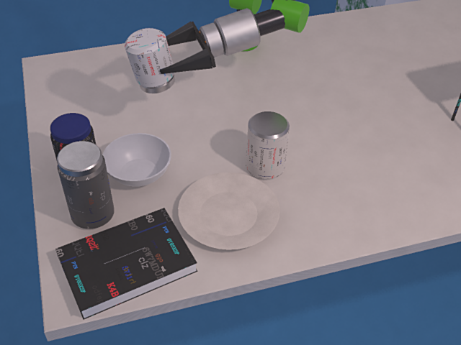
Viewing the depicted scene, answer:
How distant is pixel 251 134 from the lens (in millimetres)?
1052

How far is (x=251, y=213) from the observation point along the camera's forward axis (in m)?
1.052

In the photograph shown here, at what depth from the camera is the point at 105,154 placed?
109.8 cm

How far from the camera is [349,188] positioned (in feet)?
3.621

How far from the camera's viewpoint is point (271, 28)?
3.545 ft

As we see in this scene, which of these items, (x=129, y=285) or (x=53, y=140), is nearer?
(x=129, y=285)

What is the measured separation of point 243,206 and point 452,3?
0.912m

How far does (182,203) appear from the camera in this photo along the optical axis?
1053mm

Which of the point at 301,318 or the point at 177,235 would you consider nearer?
the point at 177,235

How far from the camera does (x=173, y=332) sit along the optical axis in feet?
5.923

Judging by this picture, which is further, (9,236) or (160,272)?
(9,236)

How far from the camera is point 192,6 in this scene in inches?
122.73

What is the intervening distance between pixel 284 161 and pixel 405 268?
1058 mm

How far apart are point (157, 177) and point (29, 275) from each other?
1.070m

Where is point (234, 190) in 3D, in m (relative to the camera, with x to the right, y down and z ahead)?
(0.007, 0.033, 1.088)

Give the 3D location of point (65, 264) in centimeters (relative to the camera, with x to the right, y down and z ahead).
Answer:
(-26.1, 14.6, 94.7)

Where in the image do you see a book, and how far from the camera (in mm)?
(125, 261), 952 mm

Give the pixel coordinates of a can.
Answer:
[266, 144]

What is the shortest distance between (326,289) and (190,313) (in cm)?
44.3
